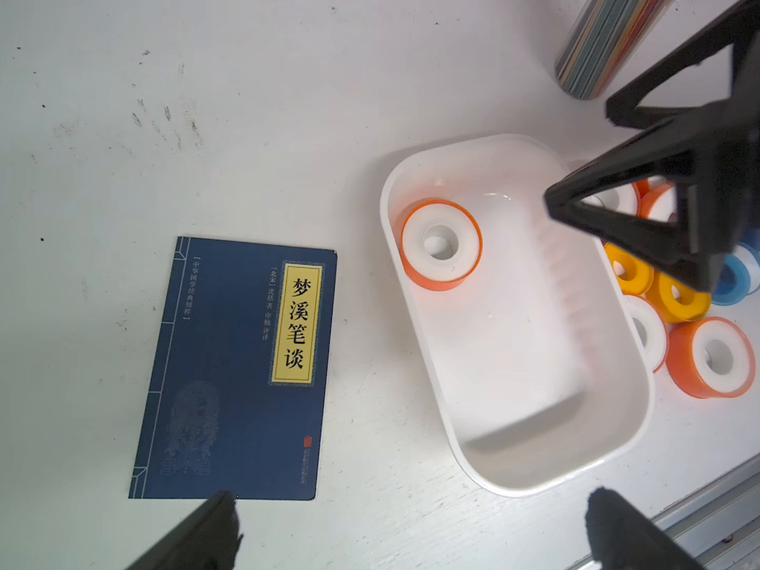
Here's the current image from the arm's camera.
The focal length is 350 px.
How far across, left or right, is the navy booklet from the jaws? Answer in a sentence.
The lateral shift required before the jaws line up with the navy booklet is 14.3 cm to the left.
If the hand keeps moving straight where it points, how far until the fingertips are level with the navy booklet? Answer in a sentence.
Looking down the gripper's axis, the fingertips are behind the navy booklet by 16.0 cm.
